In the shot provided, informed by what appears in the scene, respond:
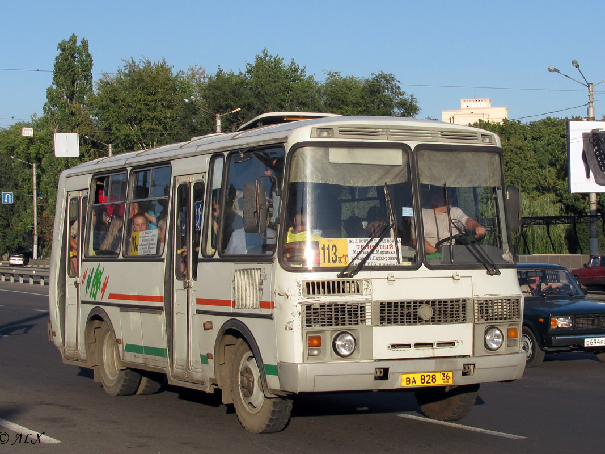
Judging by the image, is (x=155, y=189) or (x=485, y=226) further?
(x=155, y=189)

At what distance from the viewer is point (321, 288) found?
6.75m

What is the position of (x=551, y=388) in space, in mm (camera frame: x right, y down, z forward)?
(3199, 2073, 10513)

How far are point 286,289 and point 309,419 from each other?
7.03ft

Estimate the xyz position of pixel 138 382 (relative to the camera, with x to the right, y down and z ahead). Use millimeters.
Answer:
(-2062, 1959, 10273)

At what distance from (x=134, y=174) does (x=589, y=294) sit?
24580 millimetres

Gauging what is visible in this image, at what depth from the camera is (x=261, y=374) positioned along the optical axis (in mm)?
7073

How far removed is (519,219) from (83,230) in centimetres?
611

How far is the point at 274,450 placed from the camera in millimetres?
6894

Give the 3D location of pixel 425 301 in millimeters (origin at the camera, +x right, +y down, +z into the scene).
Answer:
(1062, 639, 7055)

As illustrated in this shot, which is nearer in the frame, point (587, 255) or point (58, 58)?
point (587, 255)

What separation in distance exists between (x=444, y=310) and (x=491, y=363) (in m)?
0.65

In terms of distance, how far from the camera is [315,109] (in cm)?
7744

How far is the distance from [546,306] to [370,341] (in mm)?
6583

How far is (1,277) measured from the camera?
48145mm

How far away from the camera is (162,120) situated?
248 feet

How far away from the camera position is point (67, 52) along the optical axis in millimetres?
70104

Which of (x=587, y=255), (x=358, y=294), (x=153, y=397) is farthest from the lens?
(x=587, y=255)

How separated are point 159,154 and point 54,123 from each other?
65.9 meters

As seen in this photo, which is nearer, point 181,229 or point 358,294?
point 358,294

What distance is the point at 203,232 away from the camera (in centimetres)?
833

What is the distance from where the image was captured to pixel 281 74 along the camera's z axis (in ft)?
258

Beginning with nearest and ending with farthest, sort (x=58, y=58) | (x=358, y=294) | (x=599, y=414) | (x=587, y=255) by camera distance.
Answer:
(x=358, y=294), (x=599, y=414), (x=587, y=255), (x=58, y=58)
